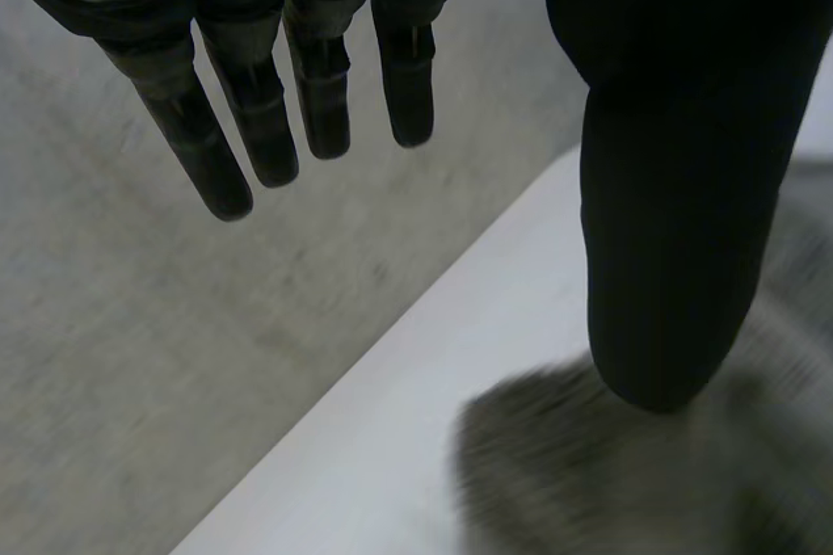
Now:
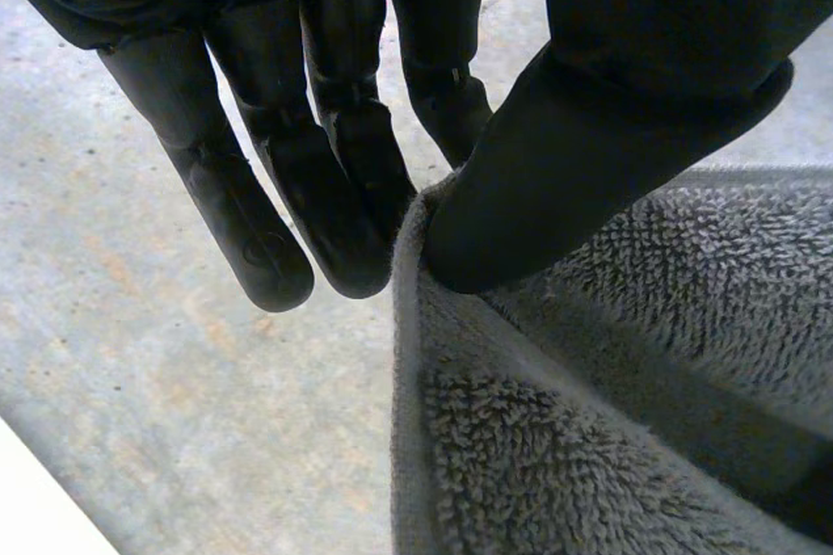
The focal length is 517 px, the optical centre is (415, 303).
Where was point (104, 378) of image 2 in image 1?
out of view
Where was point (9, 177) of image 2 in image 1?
out of view
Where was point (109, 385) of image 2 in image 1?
out of view
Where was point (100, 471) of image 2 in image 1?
out of view
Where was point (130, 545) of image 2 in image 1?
out of view
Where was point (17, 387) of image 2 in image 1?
out of view
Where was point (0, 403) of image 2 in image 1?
out of view
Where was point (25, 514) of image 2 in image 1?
out of view
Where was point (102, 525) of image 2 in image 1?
out of view
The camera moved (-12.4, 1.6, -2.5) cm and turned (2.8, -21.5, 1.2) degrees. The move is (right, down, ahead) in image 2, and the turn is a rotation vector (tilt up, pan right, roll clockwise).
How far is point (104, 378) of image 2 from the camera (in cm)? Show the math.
Same point in image 1: out of view, so can't triangulate
Estimated depth ≈ 66.3 cm
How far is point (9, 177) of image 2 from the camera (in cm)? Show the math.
Same point in image 1: out of view, so can't triangulate
Estimated depth ≈ 68.2 cm
